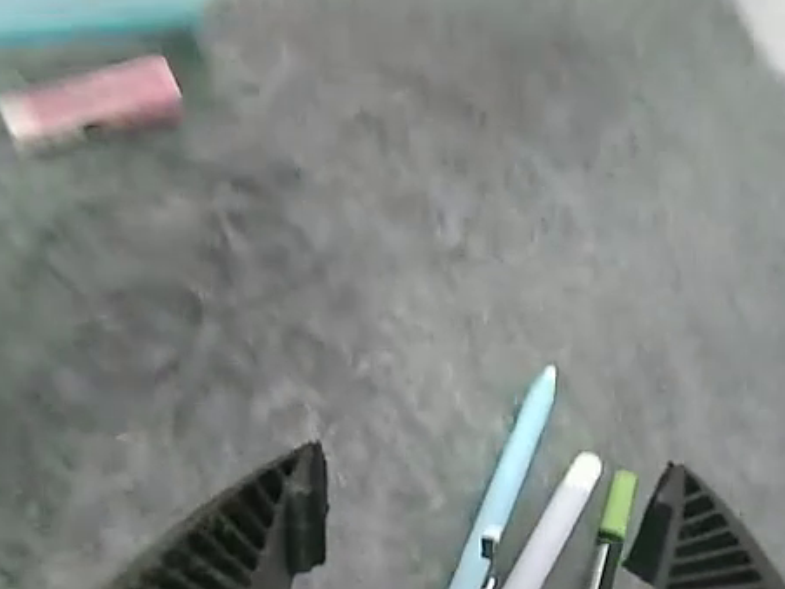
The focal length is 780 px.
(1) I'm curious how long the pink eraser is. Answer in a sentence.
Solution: That's around 6.3 centimetres.
